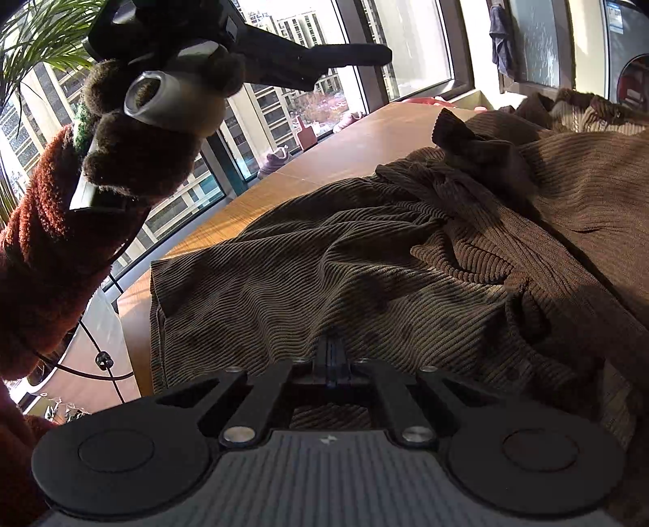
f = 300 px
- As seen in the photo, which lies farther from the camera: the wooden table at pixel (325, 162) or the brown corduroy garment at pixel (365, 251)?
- The wooden table is further away.
